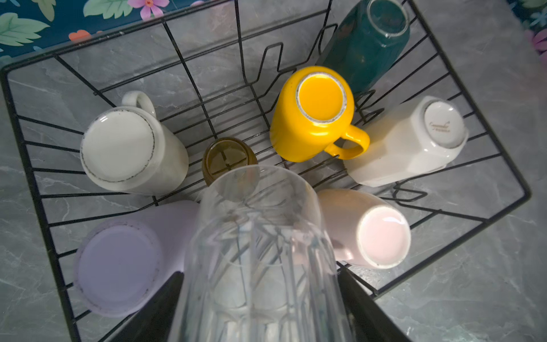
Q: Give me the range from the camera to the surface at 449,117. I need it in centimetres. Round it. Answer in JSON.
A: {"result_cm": 18}
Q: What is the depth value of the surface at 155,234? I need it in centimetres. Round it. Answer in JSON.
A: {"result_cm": 13}
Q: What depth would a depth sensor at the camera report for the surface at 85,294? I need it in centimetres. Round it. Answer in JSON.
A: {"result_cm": 12}
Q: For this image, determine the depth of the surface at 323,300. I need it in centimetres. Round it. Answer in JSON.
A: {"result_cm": 7}
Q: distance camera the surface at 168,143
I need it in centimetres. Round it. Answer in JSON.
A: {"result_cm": 20}
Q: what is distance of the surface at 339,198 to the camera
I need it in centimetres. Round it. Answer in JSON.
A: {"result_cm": 21}
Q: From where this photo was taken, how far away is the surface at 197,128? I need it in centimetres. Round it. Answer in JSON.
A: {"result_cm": 29}
